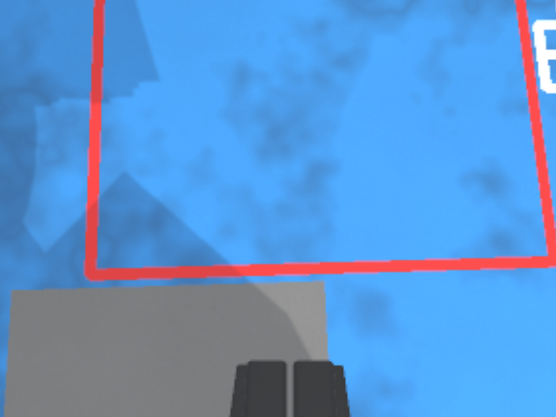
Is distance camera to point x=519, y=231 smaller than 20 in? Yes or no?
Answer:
yes
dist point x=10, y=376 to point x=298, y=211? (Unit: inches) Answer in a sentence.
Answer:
Taking depth into account, point x=10, y=376 and point x=298, y=211 are 3.5 in apart.
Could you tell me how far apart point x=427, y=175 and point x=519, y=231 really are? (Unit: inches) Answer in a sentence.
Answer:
The estimated distance from point x=519, y=231 to point x=427, y=175 is 1.2 in.
